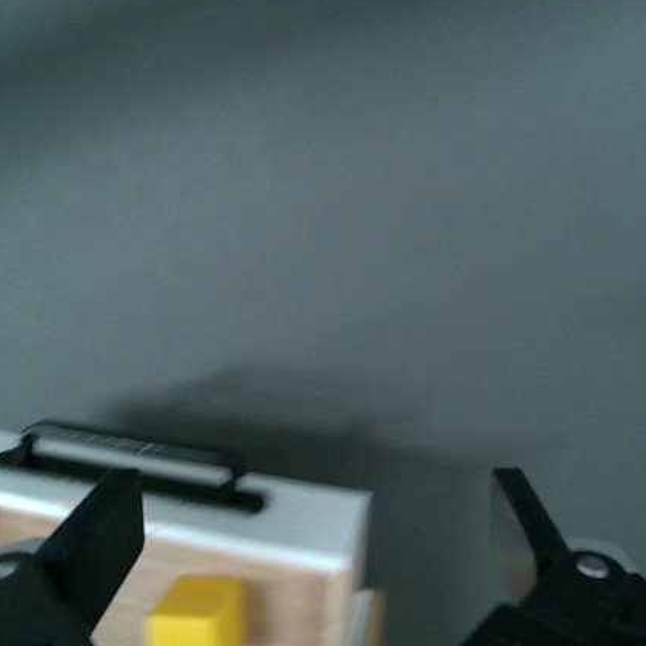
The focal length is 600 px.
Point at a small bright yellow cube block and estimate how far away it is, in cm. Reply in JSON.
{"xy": [202, 611], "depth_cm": 42.1}
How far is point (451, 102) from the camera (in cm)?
44.7
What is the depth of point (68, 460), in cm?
41.0
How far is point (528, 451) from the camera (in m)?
0.49
